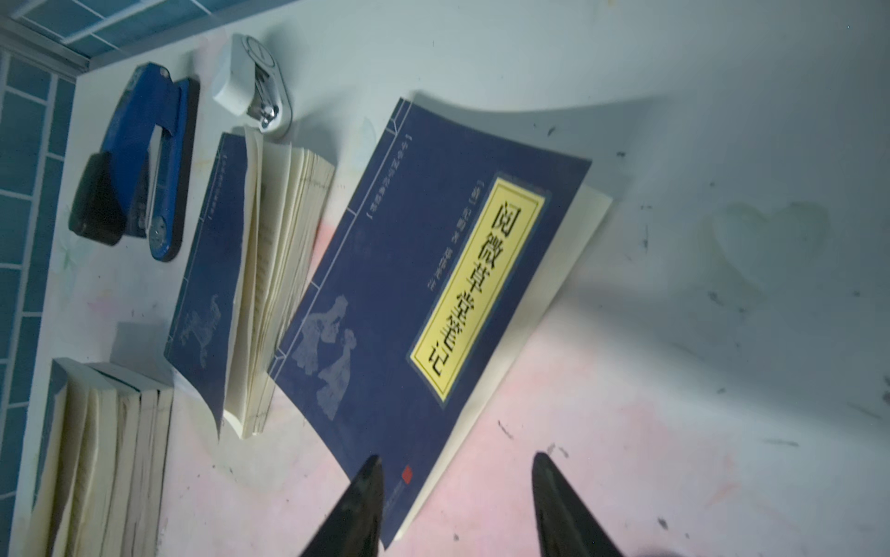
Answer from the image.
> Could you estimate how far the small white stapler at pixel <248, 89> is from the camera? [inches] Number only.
8.2
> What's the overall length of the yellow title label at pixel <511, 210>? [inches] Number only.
3.8
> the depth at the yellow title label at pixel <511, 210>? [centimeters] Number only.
14.1
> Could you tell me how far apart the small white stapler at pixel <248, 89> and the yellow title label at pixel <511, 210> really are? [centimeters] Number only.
19.7
